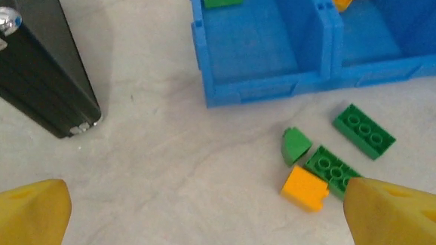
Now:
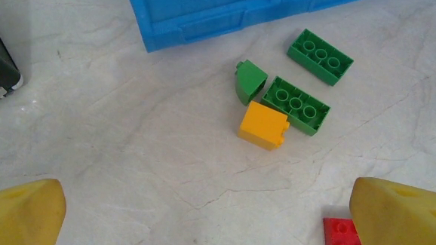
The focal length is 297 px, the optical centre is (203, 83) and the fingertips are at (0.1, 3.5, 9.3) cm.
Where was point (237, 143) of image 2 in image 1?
[279, 201]
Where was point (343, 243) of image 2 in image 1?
out of view
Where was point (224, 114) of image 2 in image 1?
[269, 172]
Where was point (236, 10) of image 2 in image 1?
[289, 81]
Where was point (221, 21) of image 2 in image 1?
[274, 89]
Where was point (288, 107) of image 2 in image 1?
[329, 175]
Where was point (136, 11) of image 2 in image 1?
[203, 74]
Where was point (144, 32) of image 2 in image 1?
[207, 92]
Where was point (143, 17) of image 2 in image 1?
[208, 79]
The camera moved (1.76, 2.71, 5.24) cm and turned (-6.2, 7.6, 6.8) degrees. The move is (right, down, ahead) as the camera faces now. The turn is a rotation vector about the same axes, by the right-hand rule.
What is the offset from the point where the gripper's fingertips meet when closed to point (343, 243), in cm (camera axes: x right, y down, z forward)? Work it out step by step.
In image 1: out of view, so can't triangulate
Depth by eye: about 25.2 cm
Right of the camera: about 12.0 cm
Down from the camera: about 13.8 cm
Offset = (right, down, depth) - fingertips = (12.0, 13.8, 25.2) - (0.1, 3.5, 9.3) = (11.9, 10.3, 15.9) cm
Between the fingers? no
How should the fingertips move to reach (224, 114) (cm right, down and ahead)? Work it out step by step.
In image 1: (269, 172)
Lens distortion: small
Corrected for the turn = (269, 172) rotated by (6.2, -7.6, -6.8) degrees = (235, 131)
Parallax in y = 131 - 114 = 17 px
Pixels from centre = 131 - 83 = 48 px
Depth = (focal length * move down - pixels from centre * move ahead) / parallax = (297 * 2.71 - 48 * 5.24) / 17 = (804.87 - 251.52) / 17 = 553.35 / 17 = 32.6 cm
Right of the camera = (x - centre x) * depth / focal length = (224 - 203) * 32.6 / 297 = 2.3 cm
Down from the camera = (y - centre y) * depth / focal length = (114 - 83) * 32.6 / 297 = 3.4 cm
Offset = (right, down, depth) - fingertips = (2.3, 3.4, 32.6) - (0.1, 3.5, 9.3) = (2.2, -0.1, 23.3) cm
Between the fingers? no
